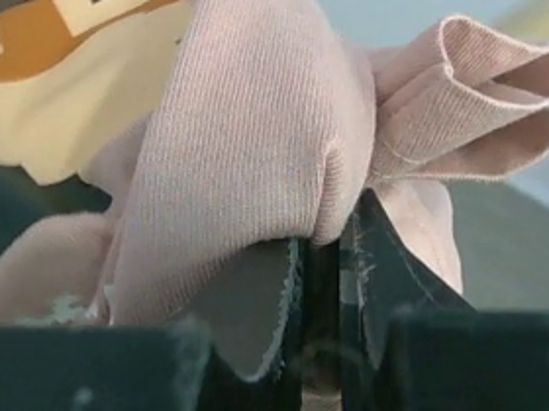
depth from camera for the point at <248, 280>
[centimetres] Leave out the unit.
10.0

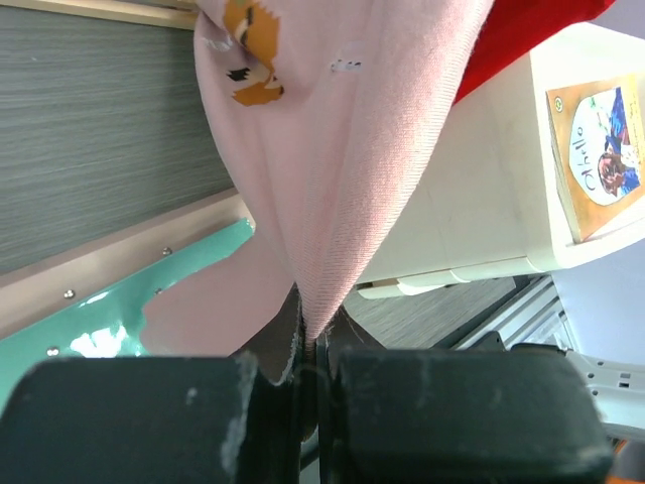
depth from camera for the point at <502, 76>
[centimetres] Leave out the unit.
29.8

